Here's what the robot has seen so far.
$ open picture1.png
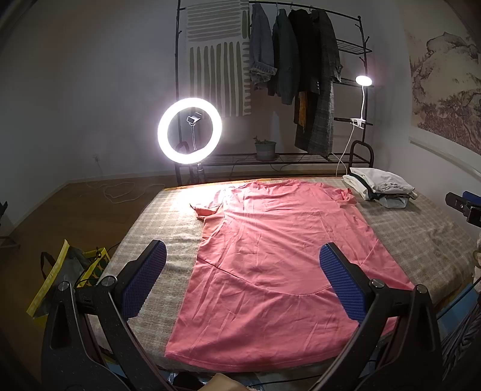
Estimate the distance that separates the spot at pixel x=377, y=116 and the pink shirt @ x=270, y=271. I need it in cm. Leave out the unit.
190.8
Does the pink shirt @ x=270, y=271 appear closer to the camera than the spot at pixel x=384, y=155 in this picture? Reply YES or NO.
YES.
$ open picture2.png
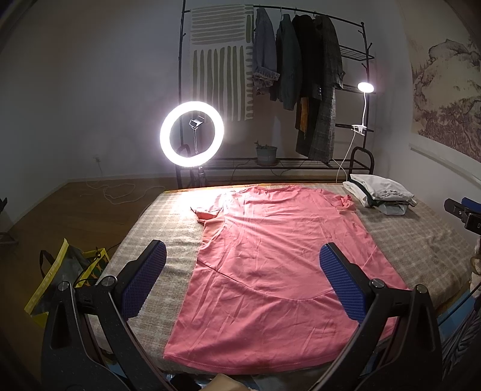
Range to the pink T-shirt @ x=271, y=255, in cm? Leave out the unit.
38.3
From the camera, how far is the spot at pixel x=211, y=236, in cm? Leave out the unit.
45.5
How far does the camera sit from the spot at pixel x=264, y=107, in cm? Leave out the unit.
149.9
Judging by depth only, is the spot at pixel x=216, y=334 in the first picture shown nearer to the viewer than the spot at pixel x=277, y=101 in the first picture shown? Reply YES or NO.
YES.
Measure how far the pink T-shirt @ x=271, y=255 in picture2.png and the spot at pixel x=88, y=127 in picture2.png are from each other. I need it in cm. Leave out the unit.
229.5
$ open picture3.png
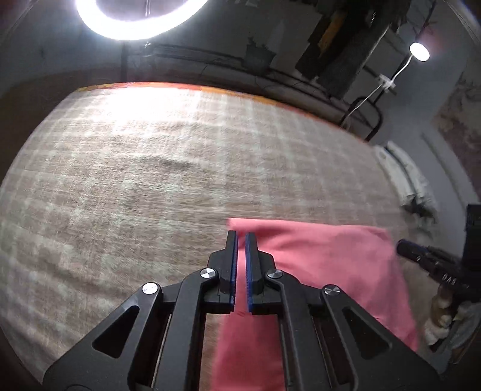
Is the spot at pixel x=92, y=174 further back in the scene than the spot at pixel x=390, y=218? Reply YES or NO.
NO.
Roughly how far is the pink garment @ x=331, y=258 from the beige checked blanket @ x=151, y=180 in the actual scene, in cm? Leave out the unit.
19.3
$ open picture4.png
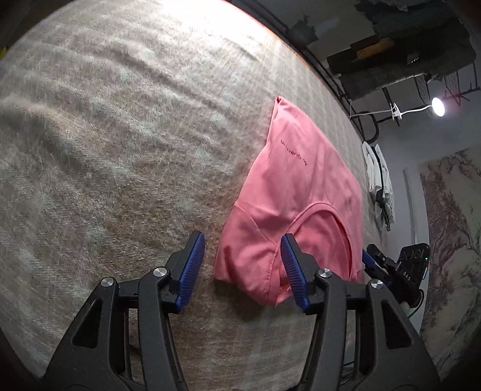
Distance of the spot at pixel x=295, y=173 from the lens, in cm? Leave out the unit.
18.3
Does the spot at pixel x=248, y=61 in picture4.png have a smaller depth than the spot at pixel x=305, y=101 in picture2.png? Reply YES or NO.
YES.
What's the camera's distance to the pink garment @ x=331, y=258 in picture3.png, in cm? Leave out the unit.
15.6
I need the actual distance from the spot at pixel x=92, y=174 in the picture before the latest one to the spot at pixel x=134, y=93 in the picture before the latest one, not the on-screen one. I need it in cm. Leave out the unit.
18.4
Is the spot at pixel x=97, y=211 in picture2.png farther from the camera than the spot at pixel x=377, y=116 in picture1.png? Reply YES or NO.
NO.
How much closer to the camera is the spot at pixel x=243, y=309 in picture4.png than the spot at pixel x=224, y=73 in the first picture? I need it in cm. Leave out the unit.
88.6
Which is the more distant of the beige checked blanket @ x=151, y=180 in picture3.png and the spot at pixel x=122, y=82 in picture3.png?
spot at pixel x=122, y=82 in picture3.png
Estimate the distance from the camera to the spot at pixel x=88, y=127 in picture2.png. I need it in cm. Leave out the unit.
148.7
